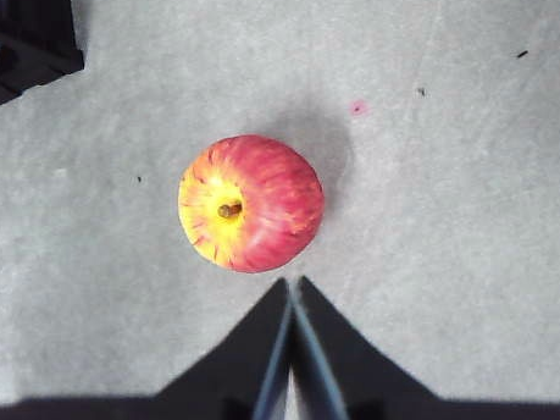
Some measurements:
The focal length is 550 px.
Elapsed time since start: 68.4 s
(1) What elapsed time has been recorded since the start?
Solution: The recorded elapsed time is 68.4 s.
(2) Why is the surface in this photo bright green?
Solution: The surface is not bright green; it is pale grey.
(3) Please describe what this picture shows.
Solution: A red and yellow apple rests on a pale grey surface, with dark gripper fingers at the bottom edge and part of a black object in the upper left corner.
(4) How far off is the point at x=182, y=78 from the apple at x=251, y=203?
Solution: Approx. 5.7 inches.
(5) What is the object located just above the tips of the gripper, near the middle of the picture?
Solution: A red and yellow apple.
